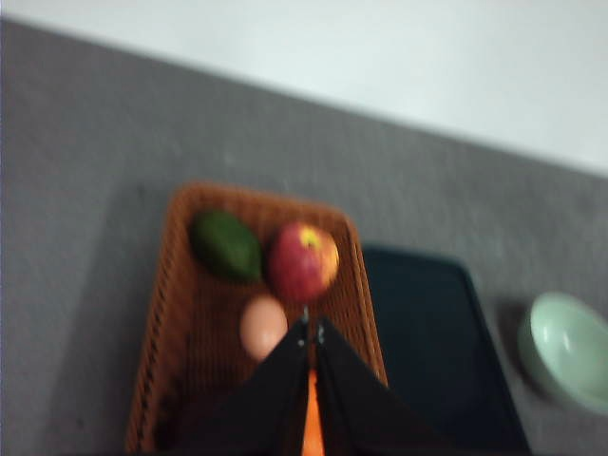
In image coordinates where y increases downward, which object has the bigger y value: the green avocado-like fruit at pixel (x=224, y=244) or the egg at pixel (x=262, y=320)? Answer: the egg
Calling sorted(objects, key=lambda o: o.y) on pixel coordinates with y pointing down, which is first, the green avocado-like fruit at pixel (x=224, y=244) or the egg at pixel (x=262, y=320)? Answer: the green avocado-like fruit
